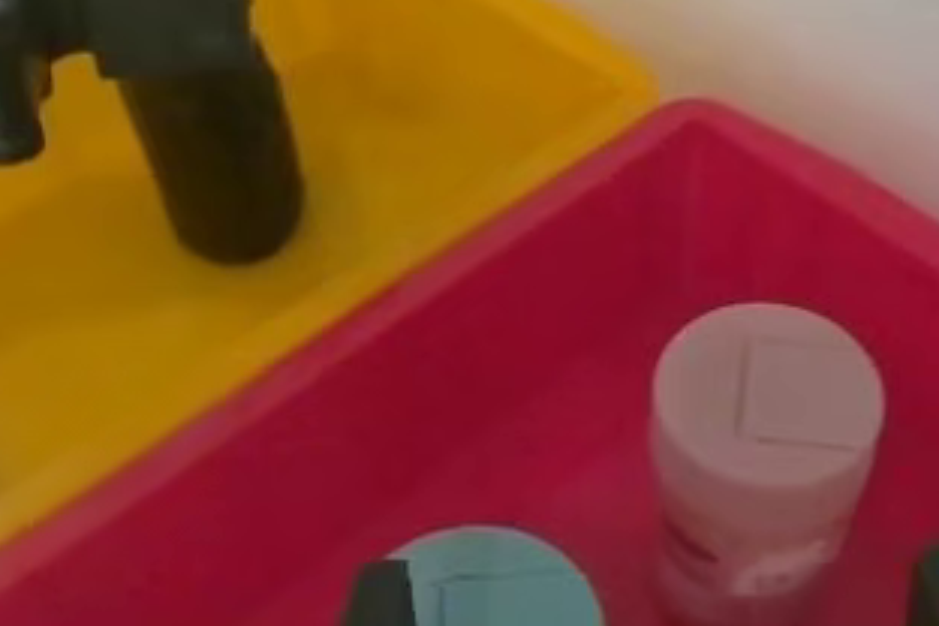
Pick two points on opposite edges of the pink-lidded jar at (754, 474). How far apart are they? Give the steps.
Physical size ≈ 4.5 cm
Opposite edges: (657, 474), (868, 474)
Size in pixels = 868 - 657 = 211 px
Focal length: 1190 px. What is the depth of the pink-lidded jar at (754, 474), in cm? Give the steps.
Depth = focal length * physical size / size in pixels = 1190 * 4.5 / 211 = 25.4 cm
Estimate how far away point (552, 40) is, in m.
0.36
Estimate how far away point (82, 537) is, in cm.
24.6
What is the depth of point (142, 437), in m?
0.26
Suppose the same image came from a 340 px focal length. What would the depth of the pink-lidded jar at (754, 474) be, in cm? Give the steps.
Depth = focal length * physical size / size in pixels = 340 * 4.5 / 211 = 7.3 cm
